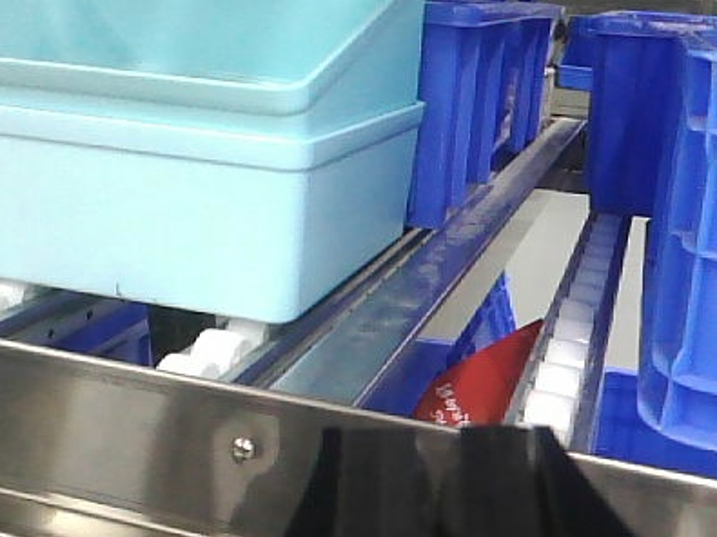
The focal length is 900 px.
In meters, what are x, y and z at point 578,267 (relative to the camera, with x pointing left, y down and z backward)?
(-0.159, 0.000, -0.640)

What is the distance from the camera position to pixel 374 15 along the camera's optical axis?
0.52 meters

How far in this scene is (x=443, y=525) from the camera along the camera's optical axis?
0.10 metres

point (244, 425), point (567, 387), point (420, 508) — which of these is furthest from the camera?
point (567, 387)

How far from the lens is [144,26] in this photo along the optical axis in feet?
2.40

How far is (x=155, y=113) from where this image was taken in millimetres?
460

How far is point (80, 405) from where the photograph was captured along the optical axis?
394mm

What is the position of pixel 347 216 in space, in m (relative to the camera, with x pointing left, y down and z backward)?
(0.006, -0.031, -0.531)

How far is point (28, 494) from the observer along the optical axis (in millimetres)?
420

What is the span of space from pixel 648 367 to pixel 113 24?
0.52 m

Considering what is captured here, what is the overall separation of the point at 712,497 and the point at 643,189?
486 millimetres

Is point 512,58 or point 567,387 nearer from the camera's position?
point 567,387

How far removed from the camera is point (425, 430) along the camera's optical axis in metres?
0.33

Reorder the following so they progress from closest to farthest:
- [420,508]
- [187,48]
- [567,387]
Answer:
[420,508], [567,387], [187,48]

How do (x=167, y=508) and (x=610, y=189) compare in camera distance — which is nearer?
(x=167, y=508)

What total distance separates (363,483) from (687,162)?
31.4 centimetres

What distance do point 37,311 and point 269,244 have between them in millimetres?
156

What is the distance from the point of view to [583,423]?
1.399 feet

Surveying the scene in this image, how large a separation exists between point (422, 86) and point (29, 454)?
363 mm

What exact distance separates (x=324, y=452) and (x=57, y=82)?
1.321 feet

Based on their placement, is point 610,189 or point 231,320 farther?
point 610,189

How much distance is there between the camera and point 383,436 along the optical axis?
11.2 cm

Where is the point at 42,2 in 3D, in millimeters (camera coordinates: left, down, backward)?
(237, -201, -697)
